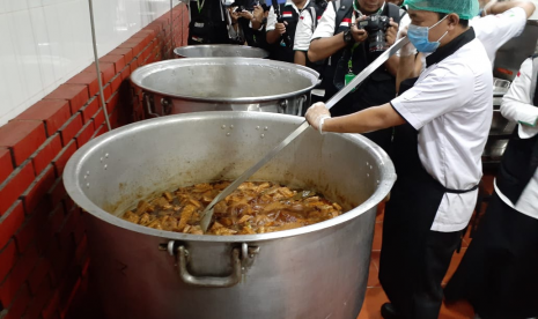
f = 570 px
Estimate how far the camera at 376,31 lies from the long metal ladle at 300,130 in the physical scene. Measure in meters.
0.75
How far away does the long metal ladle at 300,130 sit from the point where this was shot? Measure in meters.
1.81
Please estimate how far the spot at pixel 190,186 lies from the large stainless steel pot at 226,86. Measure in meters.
0.72
